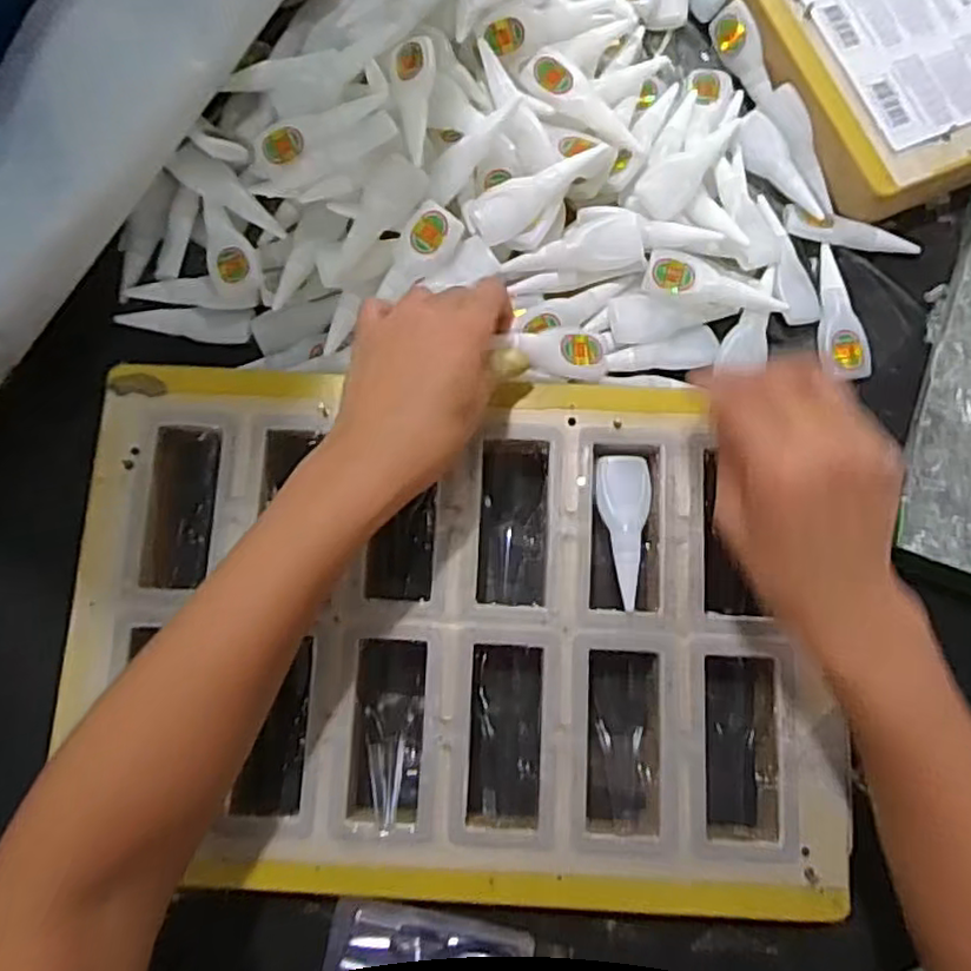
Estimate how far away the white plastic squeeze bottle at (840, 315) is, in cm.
47.6
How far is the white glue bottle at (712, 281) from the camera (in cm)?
46.5
